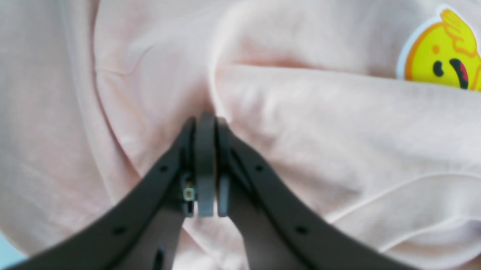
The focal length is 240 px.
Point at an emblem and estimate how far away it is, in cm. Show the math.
Pixel: (443, 55)
Edge pixels: (440, 84), (452, 10)
Apparent size = sqrt((452 - 440)^2 + (84 - 10)^2) = 75 px
Actual size: about 4.8 cm
Distance = focal length * actual size / apparent size = 240 * 4.8 / 75 = 15.4 cm
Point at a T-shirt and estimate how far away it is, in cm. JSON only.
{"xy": [322, 120], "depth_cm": 15.4}
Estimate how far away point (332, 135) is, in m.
0.15
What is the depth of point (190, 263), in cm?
15.0
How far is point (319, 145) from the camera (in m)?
0.15
